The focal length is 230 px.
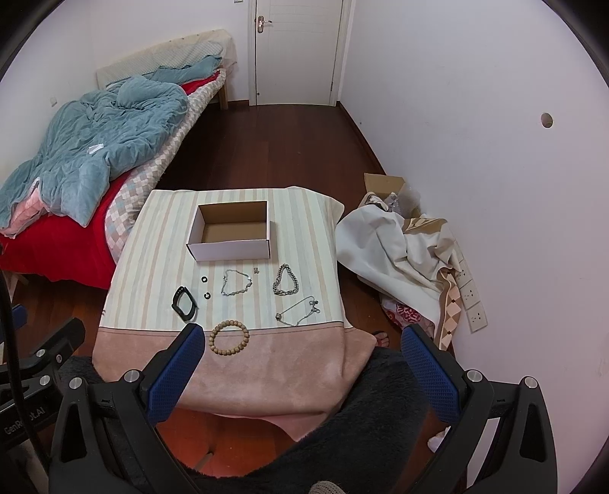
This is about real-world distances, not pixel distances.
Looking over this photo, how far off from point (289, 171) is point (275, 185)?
178 mm

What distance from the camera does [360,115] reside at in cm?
167.5

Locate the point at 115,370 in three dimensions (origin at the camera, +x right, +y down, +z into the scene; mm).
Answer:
(-412, 248, 347)

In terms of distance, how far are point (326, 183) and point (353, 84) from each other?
1.193 meters

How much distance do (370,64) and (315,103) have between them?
1.034 meters

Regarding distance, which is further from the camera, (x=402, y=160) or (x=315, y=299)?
(x=402, y=160)

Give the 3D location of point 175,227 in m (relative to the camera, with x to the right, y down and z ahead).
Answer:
(-0.351, -0.086, 0.576)

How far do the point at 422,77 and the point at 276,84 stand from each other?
1729 millimetres

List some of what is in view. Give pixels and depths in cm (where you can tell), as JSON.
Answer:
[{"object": "fine chain", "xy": [299, 312]}, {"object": "thin silver chain", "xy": [237, 283]}, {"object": "black band", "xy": [185, 302]}, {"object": "open white cardboard box", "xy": [232, 232], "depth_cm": 57.4}, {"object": "striped cloth-covered table", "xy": [160, 243], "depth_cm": 54.1}, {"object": "wooden bead bracelet", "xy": [229, 337]}]

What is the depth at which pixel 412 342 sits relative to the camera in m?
0.095

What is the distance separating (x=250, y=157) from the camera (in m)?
1.527

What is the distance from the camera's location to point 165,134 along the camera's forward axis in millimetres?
795

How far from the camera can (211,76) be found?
141.5 centimetres

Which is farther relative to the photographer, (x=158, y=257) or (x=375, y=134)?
(x=375, y=134)

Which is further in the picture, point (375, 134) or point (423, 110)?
point (375, 134)

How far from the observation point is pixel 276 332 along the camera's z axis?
1.465 feet

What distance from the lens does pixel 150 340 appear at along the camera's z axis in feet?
1.325

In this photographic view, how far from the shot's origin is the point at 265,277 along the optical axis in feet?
1.684
